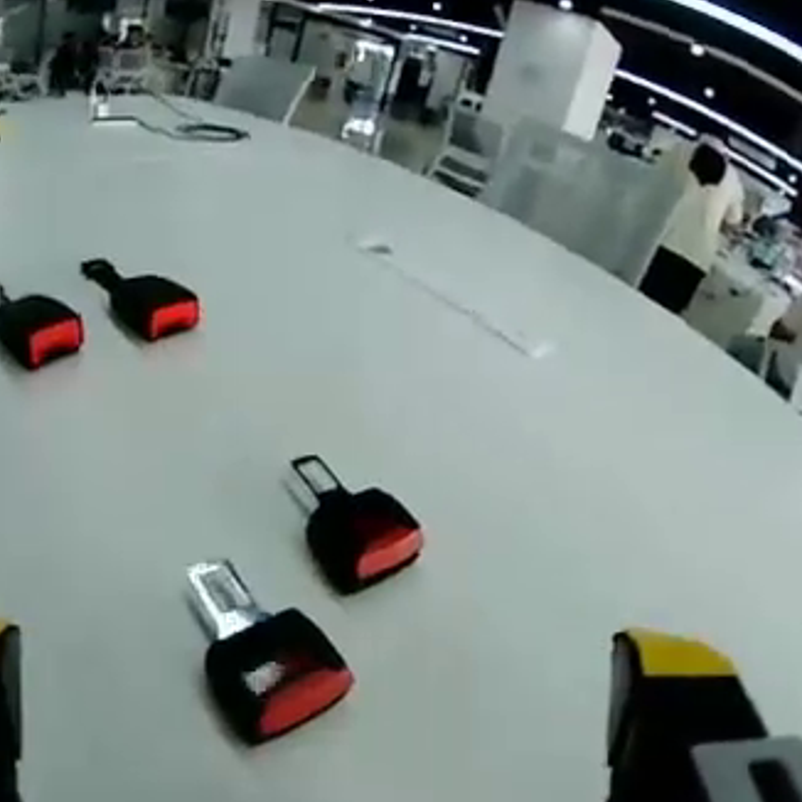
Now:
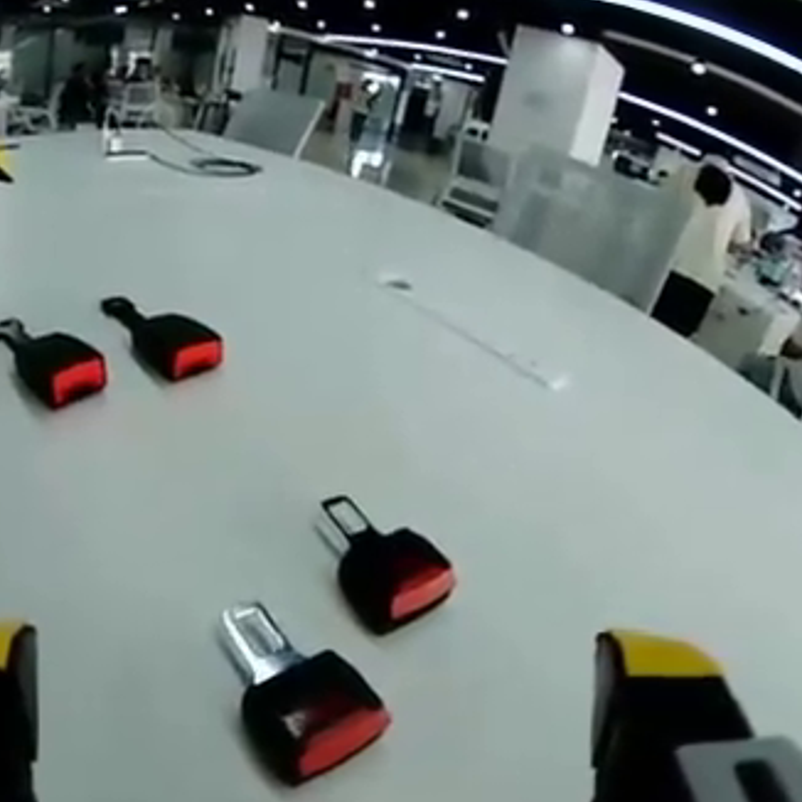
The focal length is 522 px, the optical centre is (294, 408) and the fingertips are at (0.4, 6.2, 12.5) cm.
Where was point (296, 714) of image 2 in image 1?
[258, 672]
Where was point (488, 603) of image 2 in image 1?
[458, 568]
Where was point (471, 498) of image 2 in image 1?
[445, 460]
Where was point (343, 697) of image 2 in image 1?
[306, 656]
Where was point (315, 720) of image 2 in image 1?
[277, 679]
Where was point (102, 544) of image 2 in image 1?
[73, 503]
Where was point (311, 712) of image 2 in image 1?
[273, 670]
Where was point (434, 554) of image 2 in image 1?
[403, 515]
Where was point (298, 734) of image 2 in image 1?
[260, 692]
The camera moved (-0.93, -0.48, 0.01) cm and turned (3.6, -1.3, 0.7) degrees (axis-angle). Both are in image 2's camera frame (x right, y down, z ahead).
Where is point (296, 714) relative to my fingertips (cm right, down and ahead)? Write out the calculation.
Same point in image 1: (258, 672)
Lens distortion: too large to triangulate
Estimated depth ≈ 18.0 cm
Right of the camera ≈ 0.1 cm
Down from the camera ≈ 12.0 cm
From the fingertips = (right, down, depth) - fingertips = (0.1, 12.0, 18.0) - (0.4, 6.2, 12.5) = (-0.3, 5.8, 5.5) cm
Between the fingers? no
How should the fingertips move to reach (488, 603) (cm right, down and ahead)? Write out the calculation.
Same point in image 1: (458, 568)
Lens distortion: too large to triangulate
Estimated depth ≈ 27.5 cm
Right of the camera ≈ 11.3 cm
Down from the camera ≈ 11.4 cm
From the fingertips = (right, down, depth) - fingertips = (11.3, 11.4, 27.5) - (0.4, 6.2, 12.5) = (10.9, 5.2, 15.0) cm
Between the fingers? no
